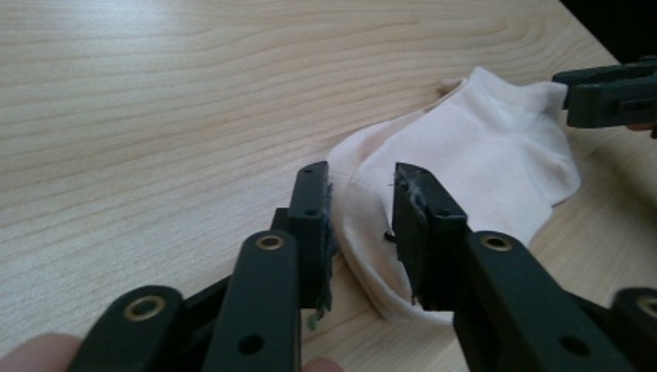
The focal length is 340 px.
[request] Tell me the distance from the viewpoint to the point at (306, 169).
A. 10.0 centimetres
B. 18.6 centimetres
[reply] A
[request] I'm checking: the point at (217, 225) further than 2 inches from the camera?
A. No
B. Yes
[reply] B
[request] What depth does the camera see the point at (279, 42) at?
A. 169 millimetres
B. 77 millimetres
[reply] A
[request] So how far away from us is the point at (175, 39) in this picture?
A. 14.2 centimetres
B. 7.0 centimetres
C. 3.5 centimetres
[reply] A
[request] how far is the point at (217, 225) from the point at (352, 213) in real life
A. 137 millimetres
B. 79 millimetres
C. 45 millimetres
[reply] C
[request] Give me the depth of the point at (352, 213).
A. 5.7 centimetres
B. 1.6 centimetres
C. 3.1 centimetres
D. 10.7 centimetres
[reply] D
